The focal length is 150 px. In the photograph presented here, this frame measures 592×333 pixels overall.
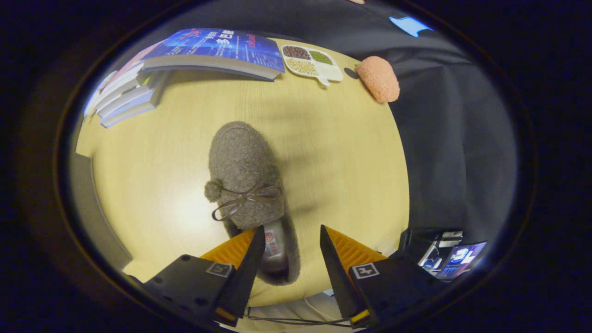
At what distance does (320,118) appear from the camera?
0.917 feet

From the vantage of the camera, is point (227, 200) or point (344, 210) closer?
point (227, 200)

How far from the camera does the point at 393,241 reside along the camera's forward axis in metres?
0.34

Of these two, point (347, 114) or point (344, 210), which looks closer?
point (344, 210)

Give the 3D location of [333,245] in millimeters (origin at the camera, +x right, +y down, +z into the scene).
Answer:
(27, 67, 107)

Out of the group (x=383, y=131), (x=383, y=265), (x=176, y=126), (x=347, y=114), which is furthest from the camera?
(x=383, y=131)

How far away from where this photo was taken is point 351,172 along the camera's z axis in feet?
0.95

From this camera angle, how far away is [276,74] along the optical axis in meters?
0.23

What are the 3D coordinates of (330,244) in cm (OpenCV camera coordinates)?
(2.6, 6.7, 10.9)

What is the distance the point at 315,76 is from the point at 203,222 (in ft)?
1.25

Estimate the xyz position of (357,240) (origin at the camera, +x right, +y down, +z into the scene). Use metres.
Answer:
(0.124, 0.166, 0.275)

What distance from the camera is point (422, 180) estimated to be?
2.191 ft

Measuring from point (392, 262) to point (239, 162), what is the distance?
0.16m

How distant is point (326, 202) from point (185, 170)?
23.3cm

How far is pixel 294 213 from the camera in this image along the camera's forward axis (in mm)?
228

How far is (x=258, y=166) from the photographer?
0.15 metres

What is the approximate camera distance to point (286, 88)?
0.853 ft

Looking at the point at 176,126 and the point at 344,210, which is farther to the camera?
the point at 344,210

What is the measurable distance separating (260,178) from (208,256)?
9.4 cm

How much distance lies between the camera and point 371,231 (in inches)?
11.60

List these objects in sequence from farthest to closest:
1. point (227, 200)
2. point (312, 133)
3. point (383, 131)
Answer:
1. point (383, 131)
2. point (312, 133)
3. point (227, 200)

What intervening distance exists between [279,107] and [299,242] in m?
0.27

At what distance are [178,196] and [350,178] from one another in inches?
11.77
